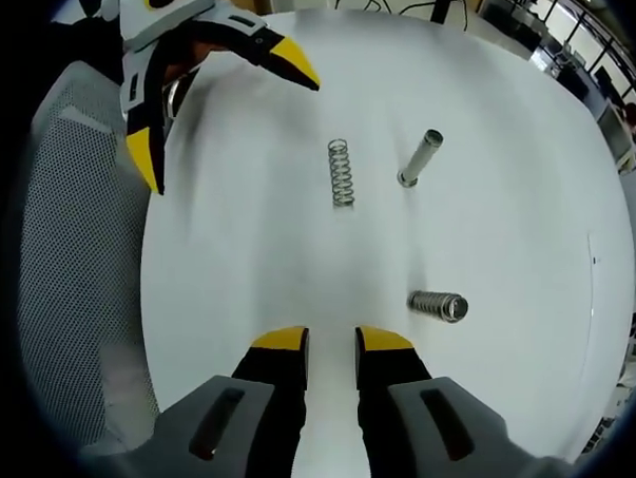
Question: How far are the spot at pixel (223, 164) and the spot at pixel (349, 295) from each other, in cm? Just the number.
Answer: 14.8

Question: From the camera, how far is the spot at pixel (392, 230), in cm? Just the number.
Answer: 15.4

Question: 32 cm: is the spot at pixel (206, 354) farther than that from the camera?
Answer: nope

